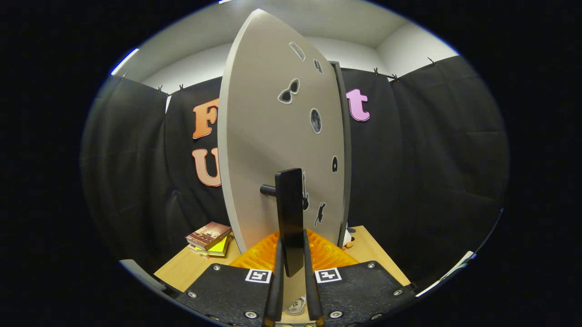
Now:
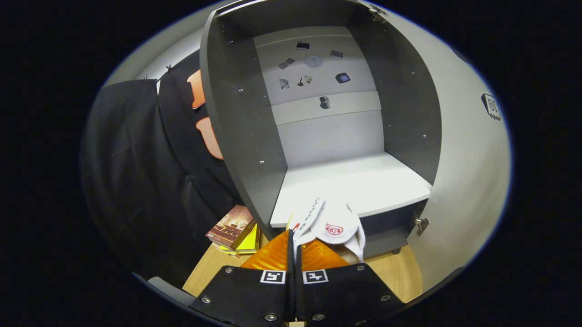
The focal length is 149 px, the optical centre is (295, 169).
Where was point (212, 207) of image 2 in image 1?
[189, 220]
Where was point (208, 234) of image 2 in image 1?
[187, 237]
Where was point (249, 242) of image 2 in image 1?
[218, 248]
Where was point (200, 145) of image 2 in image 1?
[191, 169]
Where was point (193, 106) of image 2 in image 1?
[194, 136]
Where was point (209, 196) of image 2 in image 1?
[189, 211]
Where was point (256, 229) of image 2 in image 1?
[225, 239]
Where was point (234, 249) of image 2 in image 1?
[207, 250]
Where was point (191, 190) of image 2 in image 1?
[175, 203]
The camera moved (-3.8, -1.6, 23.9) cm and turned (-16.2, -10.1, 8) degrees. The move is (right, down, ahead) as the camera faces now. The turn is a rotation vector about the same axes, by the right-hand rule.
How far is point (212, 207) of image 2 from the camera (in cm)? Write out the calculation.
In image 1: (189, 220)
Lens distortion: too large to triangulate
Estimated depth ~ 83.1 cm
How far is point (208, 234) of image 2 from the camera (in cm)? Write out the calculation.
In image 1: (187, 237)
Lens distortion: too large to triangulate
Estimated depth ~ 47.5 cm
